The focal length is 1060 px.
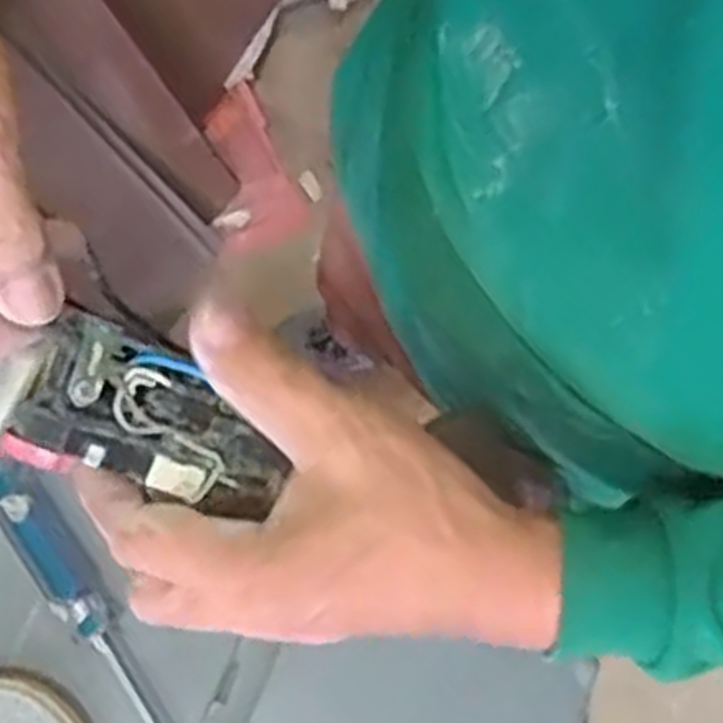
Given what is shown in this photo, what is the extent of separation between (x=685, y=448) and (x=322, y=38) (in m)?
1.276

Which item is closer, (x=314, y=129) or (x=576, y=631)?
(x=576, y=631)

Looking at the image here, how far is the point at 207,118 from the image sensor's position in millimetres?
1493

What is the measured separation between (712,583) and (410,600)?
96 mm

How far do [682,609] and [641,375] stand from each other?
0.246ft

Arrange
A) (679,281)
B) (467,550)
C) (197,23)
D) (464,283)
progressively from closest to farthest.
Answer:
(679,281), (467,550), (464,283), (197,23)

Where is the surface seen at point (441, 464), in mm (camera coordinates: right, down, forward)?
(26, 33, 345)

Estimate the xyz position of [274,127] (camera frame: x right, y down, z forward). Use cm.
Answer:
(-12.2, -33.1, 150.9)

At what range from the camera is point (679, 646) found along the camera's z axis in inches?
13.35

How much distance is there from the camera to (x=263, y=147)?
4.935ft

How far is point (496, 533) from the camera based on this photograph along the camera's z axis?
0.342 metres

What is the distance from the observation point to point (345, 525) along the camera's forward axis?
343mm

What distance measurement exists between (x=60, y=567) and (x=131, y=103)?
85.1 centimetres

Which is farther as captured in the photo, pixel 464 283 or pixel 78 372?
pixel 464 283

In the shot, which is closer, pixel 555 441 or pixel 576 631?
pixel 576 631

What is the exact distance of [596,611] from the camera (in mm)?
341

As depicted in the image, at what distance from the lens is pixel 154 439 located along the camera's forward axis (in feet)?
1.169

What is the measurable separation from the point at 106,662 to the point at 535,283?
0.323 metres

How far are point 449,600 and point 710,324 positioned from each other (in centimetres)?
12.1

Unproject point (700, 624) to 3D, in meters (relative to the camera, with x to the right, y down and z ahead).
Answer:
(0.107, 0.083, 0.336)

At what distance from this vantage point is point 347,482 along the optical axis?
34.4cm

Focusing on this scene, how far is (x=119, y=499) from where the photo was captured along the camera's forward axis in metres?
0.361

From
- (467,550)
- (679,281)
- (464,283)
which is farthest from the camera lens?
(464,283)
